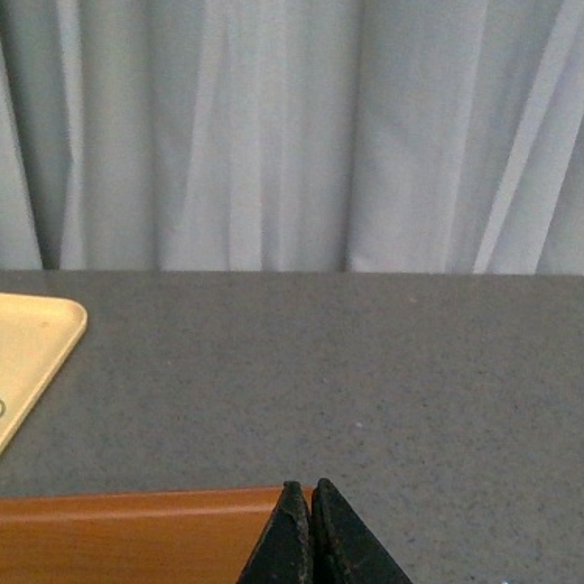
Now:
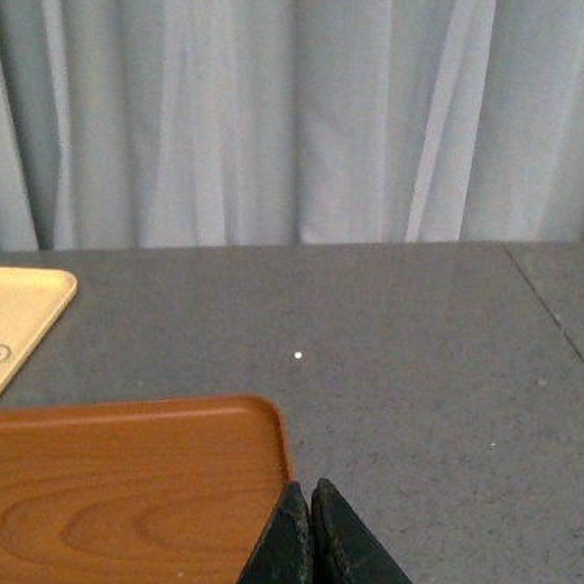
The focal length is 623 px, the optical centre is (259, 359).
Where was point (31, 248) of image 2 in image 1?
[34, 266]
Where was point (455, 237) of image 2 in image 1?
[531, 269]
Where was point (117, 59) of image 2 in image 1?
[143, 49]
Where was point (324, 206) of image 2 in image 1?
[381, 230]
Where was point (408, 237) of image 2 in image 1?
[477, 268]
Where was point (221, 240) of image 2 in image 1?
[257, 264]
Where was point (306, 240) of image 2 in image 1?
[356, 267]
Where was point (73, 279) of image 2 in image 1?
[83, 311]
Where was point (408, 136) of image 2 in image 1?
[489, 152]
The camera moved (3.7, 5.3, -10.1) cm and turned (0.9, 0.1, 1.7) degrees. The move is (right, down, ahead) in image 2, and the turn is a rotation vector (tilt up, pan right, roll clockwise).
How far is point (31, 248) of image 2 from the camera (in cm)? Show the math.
Same point in image 1: (34, 266)
Lens distortion: small
With the camera's turn undone = (34, 266) rotated by (-0.9, -0.1, -1.7) degrees = (31, 283)
Shift in y = 283 − 248 = 35 px
Pixels from centre = 283 − 359 = -76 px
Depth = (focal length × move down − pixels from centre × move ahead) / shift = (623 × 5.3 − (-76) × (-10.1)) / 35 = (3301.9 − 767.6) / 35 = 2534.3 / 35 = 72.4 cm
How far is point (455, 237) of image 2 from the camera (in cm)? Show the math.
Same point in image 1: (531, 269)
Lens distortion: small
With the camera's turn undone = (531, 269) rotated by (-0.9, -0.1, -1.7) degrees = (526, 271)
Shift in x = 526 − 455 = 71 px
Pixels from centre = 526 − 259 = 267 px
Depth = (focal length × move right − pixels from centre × move ahead) / shift = (623 × 3.7 − 267 × (-10.1)) / 71 = (2305.1 − (-2696.7)) / 71 = 5001.8 / 71 = 70.4 cm
